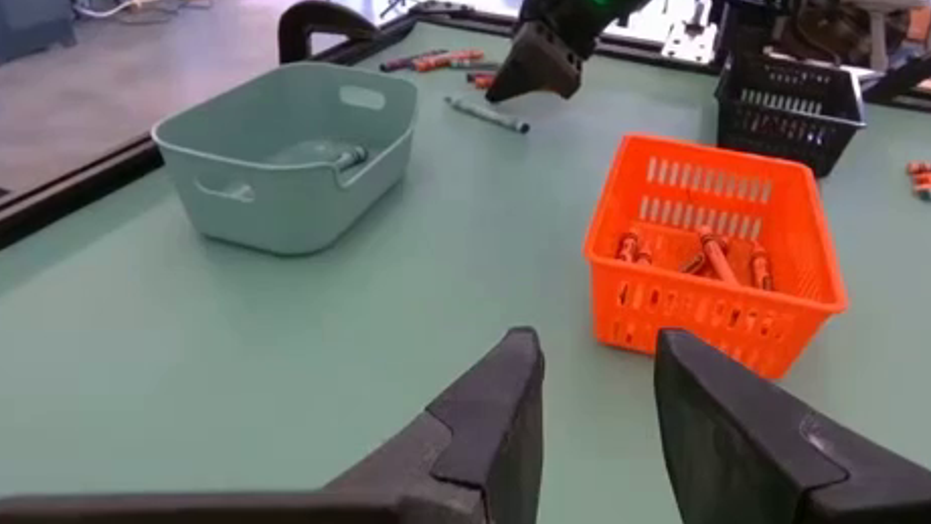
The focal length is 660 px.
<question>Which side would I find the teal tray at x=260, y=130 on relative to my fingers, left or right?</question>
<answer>The teal tray at x=260, y=130? left.</answer>
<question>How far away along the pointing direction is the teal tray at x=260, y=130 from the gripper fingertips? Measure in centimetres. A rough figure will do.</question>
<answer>34 centimetres or so.</answer>
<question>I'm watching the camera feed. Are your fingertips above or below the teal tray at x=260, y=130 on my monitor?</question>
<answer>In the picture, the fingertips are below the teal tray at x=260, y=130.</answer>
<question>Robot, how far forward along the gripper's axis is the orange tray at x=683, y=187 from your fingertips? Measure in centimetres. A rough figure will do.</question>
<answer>Close to 31 centimetres.</answer>
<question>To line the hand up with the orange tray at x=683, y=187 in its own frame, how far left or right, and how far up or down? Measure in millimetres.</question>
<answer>Move 81 millimetres to the right and 51 millimetres down.</answer>
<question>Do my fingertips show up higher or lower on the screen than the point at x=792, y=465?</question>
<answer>The fingertips are higher in the camera image.</answer>
